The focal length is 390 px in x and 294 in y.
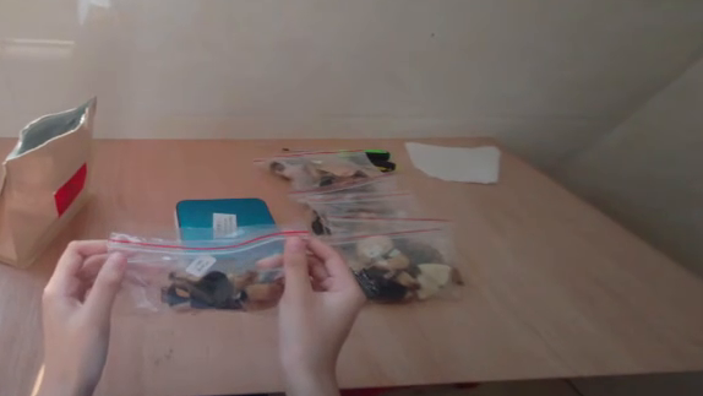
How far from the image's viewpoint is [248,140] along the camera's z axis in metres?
0.715

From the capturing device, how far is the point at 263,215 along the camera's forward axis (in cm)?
53.9

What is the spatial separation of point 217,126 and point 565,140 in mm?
675

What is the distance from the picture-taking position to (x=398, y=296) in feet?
1.708

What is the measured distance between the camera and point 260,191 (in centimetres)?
60.8

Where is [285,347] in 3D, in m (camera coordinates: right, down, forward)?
(-0.046, 0.138, 0.294)

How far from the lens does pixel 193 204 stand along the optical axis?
509mm

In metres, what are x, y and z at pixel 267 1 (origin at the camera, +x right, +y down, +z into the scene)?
(-0.101, -0.359, 0.511)

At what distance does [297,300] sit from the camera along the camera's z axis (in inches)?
11.99

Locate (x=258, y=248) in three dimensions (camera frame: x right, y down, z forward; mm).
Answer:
(-71, 55, 317)

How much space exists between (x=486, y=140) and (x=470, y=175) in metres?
0.135

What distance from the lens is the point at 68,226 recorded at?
1.426ft

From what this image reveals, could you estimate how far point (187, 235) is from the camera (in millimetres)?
471

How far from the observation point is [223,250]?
0.300 meters
